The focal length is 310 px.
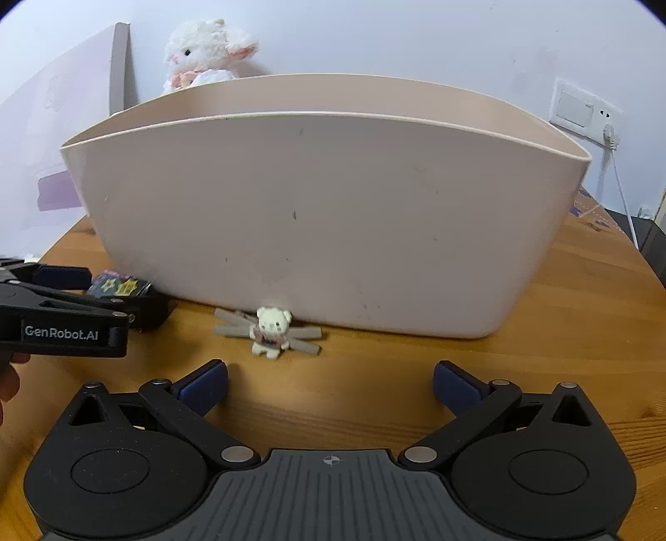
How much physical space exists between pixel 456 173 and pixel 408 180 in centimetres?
1.6

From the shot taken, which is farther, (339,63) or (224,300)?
(339,63)

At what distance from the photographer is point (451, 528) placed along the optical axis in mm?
36

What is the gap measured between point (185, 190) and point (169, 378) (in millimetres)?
100

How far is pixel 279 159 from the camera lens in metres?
0.10

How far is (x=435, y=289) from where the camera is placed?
0.435 ft

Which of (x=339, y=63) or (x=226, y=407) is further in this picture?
(x=339, y=63)

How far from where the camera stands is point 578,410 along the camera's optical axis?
64 mm

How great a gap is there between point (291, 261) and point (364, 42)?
449 mm

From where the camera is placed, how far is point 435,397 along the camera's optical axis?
143mm

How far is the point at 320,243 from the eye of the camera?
122 millimetres

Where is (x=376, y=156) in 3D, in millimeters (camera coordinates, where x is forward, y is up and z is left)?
(90, 43, -14)

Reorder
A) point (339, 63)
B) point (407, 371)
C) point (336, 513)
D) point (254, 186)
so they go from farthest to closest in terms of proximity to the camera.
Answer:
point (339, 63) > point (407, 371) > point (254, 186) > point (336, 513)

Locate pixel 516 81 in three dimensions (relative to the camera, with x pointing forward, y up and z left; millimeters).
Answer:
(354, 347, -302)

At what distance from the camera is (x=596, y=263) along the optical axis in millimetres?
232

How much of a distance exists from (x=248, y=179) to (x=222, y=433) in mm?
84

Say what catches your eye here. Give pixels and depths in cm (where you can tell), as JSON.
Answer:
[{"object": "box", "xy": [119, 287], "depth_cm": 16.8}, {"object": "tub", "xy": [325, 217], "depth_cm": 11.2}, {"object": "cable", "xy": [615, 162]}, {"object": "bear-shaped clip", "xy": [271, 331], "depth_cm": 15.3}]

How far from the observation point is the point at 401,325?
15.5cm
